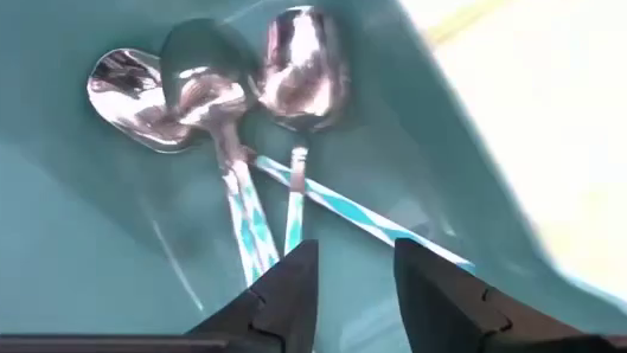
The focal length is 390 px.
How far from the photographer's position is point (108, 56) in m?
0.155

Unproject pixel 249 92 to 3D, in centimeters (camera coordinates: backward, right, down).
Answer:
(-16.0, -2.6, -3.4)

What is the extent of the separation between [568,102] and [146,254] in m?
0.193

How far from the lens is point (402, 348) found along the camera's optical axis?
0.159m

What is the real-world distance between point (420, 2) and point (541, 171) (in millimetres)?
91

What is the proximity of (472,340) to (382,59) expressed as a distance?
0.134 m

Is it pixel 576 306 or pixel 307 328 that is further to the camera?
pixel 576 306

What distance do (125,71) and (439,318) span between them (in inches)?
5.78

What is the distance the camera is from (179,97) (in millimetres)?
154

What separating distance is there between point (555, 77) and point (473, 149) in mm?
48

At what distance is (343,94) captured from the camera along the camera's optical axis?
0.513 feet

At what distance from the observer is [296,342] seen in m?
0.065

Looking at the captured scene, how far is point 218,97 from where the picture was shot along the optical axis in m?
0.156

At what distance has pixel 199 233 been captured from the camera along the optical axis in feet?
0.547

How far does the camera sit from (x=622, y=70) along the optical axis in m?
0.163

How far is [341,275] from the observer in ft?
0.530

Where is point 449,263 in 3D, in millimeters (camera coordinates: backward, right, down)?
(-86, 31, 20)

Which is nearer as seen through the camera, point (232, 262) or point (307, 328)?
point (307, 328)

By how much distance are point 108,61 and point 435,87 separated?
13.5 centimetres

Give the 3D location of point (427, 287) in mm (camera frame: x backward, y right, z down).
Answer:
(-79, 24, 23)

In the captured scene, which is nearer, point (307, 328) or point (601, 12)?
point (307, 328)
